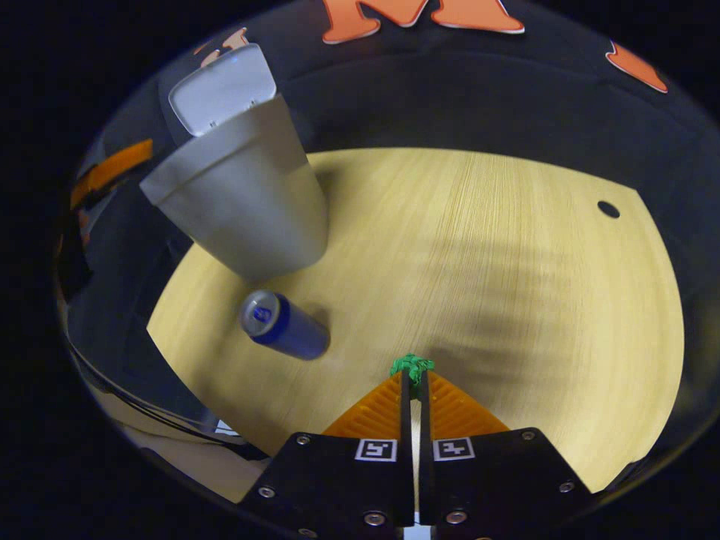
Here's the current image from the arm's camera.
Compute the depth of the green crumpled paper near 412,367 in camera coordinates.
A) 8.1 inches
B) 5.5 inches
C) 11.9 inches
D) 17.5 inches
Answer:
B) 5.5 inches
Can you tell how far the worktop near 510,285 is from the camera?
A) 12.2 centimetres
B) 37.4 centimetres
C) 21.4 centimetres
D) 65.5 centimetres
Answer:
C) 21.4 centimetres
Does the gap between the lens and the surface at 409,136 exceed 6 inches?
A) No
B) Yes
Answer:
B) Yes
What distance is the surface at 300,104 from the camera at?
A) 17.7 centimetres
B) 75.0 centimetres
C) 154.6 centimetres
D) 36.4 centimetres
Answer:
D) 36.4 centimetres
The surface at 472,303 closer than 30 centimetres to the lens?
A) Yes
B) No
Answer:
A) Yes
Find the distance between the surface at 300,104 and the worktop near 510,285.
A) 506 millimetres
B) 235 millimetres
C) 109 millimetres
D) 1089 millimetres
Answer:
A) 506 millimetres
